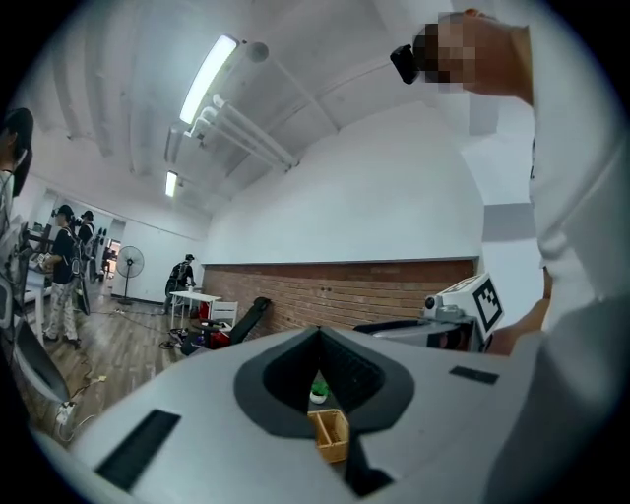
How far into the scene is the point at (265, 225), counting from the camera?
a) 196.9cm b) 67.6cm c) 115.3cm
a
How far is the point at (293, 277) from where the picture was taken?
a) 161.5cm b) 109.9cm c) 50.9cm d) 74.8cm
a
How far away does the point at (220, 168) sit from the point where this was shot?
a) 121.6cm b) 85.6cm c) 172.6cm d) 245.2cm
d
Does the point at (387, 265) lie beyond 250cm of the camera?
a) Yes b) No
b
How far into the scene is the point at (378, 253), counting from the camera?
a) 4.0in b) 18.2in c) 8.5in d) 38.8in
d
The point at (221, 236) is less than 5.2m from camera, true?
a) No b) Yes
b
